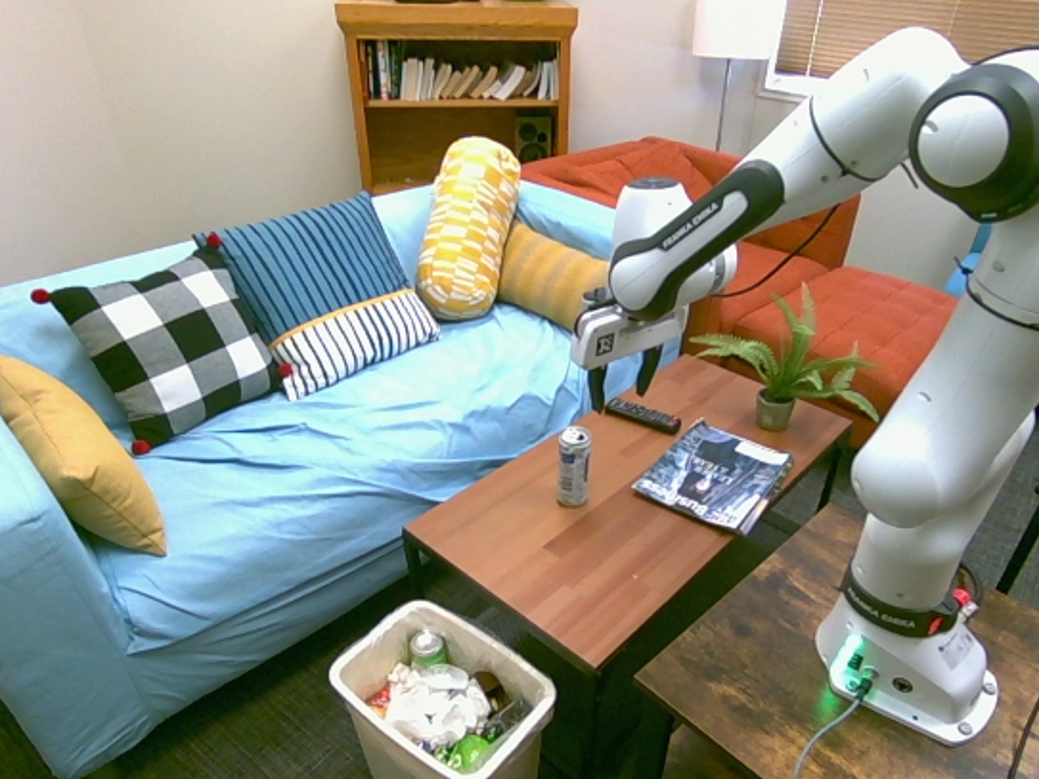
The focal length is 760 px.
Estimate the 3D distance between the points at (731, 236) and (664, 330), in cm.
33.6
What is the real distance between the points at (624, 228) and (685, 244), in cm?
16.8
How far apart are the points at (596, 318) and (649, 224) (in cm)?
14.8
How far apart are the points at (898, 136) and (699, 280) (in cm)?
28.1
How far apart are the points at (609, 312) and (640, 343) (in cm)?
8.2
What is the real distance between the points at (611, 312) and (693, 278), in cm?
17.3
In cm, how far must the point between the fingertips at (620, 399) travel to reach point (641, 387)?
4.1
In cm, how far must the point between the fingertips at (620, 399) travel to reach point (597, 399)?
5.6
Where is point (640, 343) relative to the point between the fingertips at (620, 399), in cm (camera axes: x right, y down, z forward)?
2.2, -7.8, -7.6
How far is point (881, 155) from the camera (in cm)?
72.4
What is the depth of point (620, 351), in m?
1.111
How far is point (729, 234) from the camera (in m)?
0.812
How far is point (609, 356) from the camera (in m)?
1.103
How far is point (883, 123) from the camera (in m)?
0.695
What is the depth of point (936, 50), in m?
0.666
